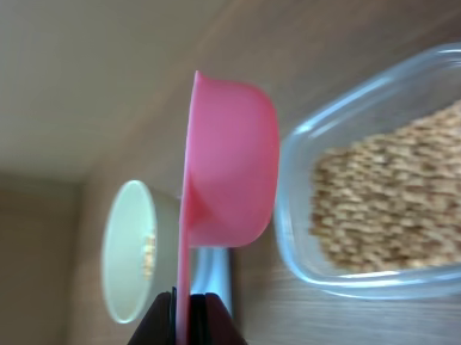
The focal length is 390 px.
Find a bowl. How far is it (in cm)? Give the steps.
Pixel: (425, 82)
Opposite edges: (404, 61), (443, 294)
Span in the image = √((443 − 404)² + (294 − 61)²) = 236 px
Actual span ≈ 12.1 cm
Distance from the camera = focal length × actual span / span in the image = 390 × 12.1 / 236 = 20.0 cm
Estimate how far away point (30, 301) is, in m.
1.101
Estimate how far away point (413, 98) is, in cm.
22.4
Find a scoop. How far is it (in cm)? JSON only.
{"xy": [232, 139], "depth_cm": 13.8}
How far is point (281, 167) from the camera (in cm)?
28.3
